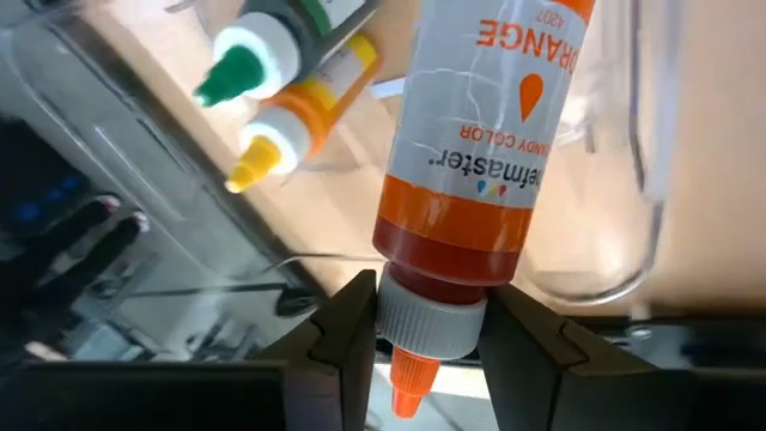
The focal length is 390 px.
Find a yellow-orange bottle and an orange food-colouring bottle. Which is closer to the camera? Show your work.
Yellow-orange bottle: at (285, 133), depth: about 15.7 cm
Orange food-colouring bottle: at (496, 46), depth: about 7.2 cm
Comparison: 7.2 < 15.7
Answer: orange food-colouring bottle
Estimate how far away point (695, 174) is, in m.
0.210
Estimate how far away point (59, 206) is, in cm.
221.9
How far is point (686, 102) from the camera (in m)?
0.188
